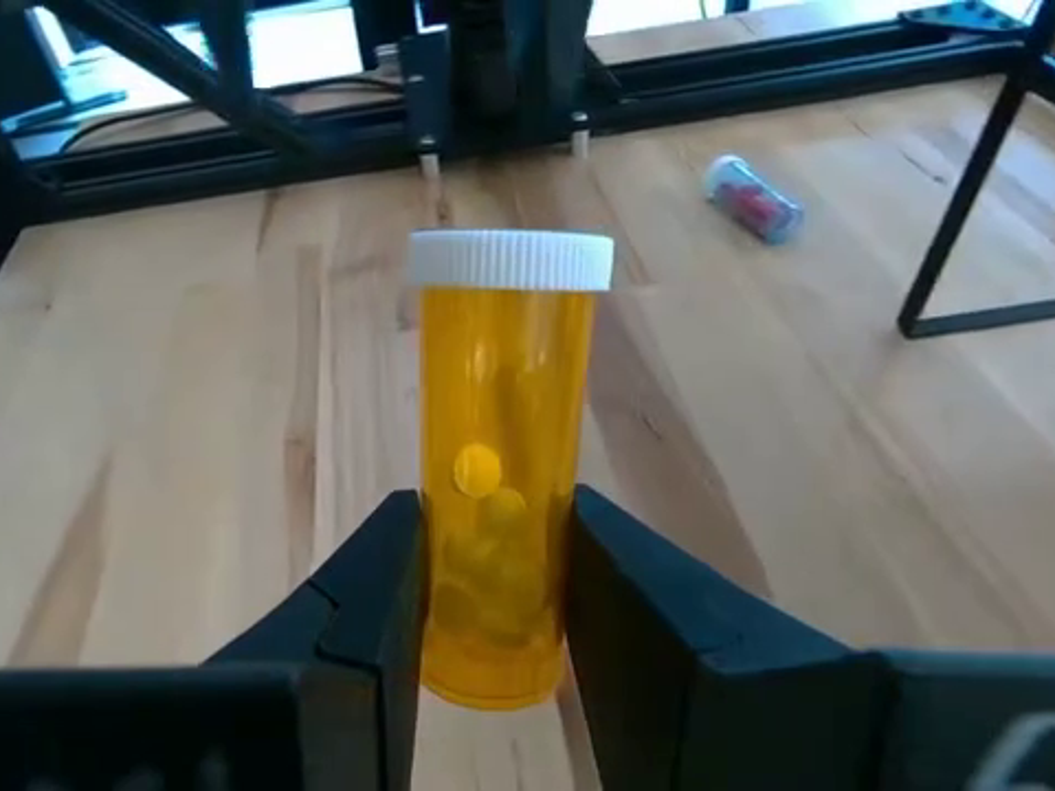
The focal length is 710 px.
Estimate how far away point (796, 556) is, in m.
0.27
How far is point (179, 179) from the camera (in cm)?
51.4
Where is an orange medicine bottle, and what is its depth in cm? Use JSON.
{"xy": [506, 440], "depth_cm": 9.1}
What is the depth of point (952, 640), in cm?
24.4
